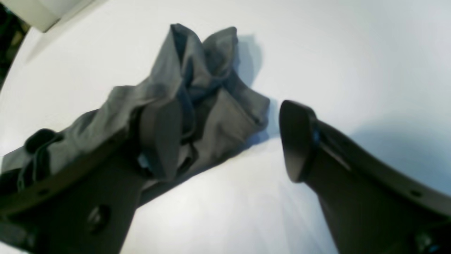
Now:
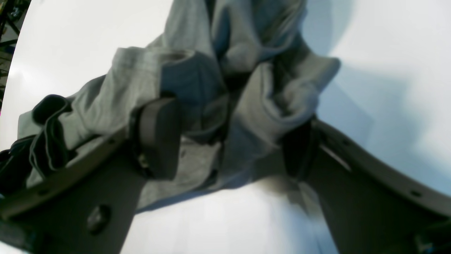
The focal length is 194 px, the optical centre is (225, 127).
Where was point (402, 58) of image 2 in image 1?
[292, 80]
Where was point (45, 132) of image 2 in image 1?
[34, 159]
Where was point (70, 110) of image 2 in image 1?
[61, 139]
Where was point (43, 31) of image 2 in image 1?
[33, 85]
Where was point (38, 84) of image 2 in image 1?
[22, 128]
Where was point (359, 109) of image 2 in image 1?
[274, 110]
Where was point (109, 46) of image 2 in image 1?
[100, 91]
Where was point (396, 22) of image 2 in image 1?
[287, 63]
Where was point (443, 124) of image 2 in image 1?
[316, 110]
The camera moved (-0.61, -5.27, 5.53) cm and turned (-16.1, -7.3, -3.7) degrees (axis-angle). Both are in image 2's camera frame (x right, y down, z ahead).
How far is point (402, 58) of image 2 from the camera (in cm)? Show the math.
In image 1: (292, 80)
Lens distortion: small
Corrected for the turn = (292, 80) rotated by (16.1, 7.3, 3.7) degrees = (337, 18)
Shift in x = 337 − 402 = -65 px
Pixels from centre = 337 − 225 = 112 px
Depth = (focal length × move right − pixels from centre × move ahead) / shift = (194 × (-0.61) − 112 × 5.53) / (-65) = (-118.34 − 619.36) / (-65) = -737.7 / (-65) = 11.3 cm
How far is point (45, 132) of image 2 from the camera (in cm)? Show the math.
In image 1: (34, 159)
Lens distortion: small
Corrected for the turn = (34, 159) rotated by (16.1, 7.3, 3.7) degrees = (77, 93)
Shift in y = 93 − 132 = -39 px
Pixels from centre = 93 − 127 = -34 px
Depth = (focal length × move down − pixels from centre × move ahead) / shift = (194 × (-5.27) − (-34) × 5.53) / (-39) = (-1022.38 − (-188.02)) / (-39) = -834.36 / (-39) = 21.4 cm
